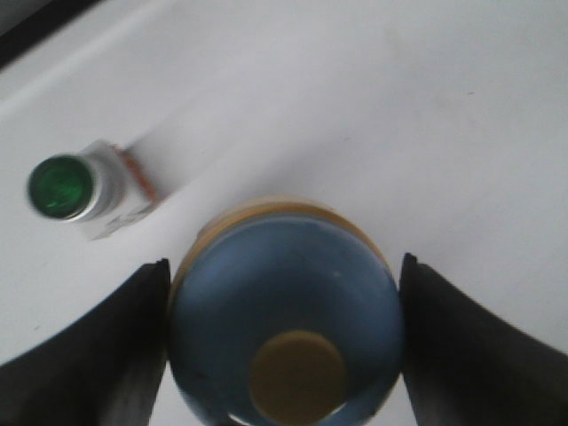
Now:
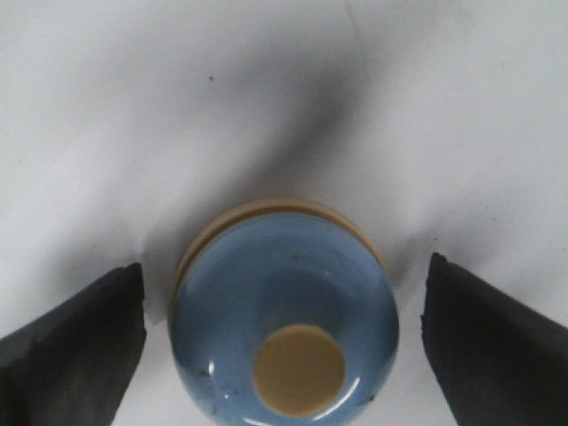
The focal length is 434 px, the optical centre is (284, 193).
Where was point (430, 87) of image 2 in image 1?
[452, 153]
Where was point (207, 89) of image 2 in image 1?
[343, 143]
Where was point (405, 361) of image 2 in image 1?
hidden
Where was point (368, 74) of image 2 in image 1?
[422, 144]
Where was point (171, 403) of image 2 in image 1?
hidden
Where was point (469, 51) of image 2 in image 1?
[472, 138]
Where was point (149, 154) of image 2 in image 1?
[312, 171]
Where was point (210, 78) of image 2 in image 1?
[345, 139]
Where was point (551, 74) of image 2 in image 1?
[515, 153]
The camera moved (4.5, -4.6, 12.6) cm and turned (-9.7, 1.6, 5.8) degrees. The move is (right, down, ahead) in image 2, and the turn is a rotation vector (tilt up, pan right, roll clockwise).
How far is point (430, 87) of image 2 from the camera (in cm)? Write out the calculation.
In image 1: (452, 153)
Lens distortion: small
Without the rotation = (452, 153) rotated by (9.7, -1.6, -5.8) degrees = (435, 61)
Disparity in y = 61 - 87 = -26 px
Pixels from centre = 61 - 193 = -132 px
Depth = (focal length · move down - pixels from centre · move ahead) / disparity = (434 · (-4.6) - (-132) · 12.6) / (-26) = (-1996.4 - (-1663.2)) / (-26) = -333.2 / (-26) = 12.8 cm
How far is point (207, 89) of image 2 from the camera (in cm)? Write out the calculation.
In image 1: (343, 143)
Lens distortion: small
Without the rotation = (343, 143) rotated by (9.7, -1.6, -5.8) degrees = (323, 61)
Disparity in x = 323 - 207 = 116 px
Pixels from centre = 323 - 284 = 39 px
Depth = (focal length · move right - pixels from centre · move ahead) / disparity = (434 · 4.5 - 39 · 12.6) / 116 = (1953 - 491.4) / 116 = 1461.6 / 116 = 12.6 cm
